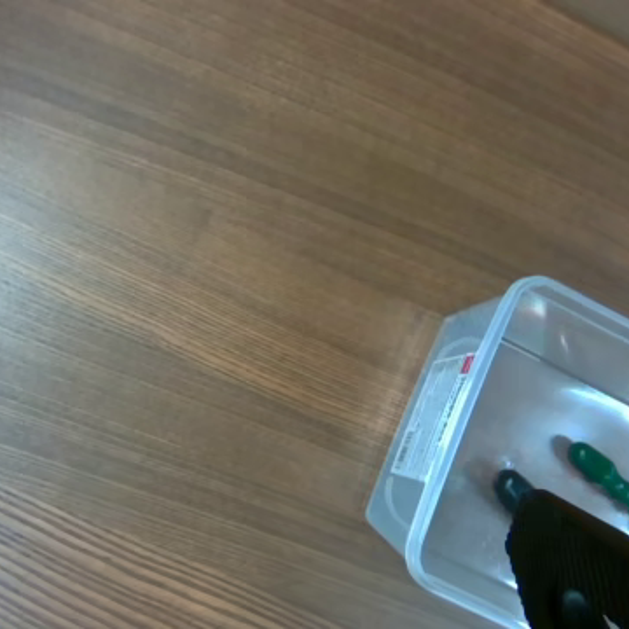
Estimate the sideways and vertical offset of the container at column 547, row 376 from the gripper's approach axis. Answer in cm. Go 22.3 centimeters to the right and 15.3 centimeters down.
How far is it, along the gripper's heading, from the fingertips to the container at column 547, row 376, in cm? Around 28.8 centimeters forward.
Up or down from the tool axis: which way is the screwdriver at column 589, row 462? Go down.
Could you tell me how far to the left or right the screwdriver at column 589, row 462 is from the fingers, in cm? 24.6 centimeters to the right, more or less.
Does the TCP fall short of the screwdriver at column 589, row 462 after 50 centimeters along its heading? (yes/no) no
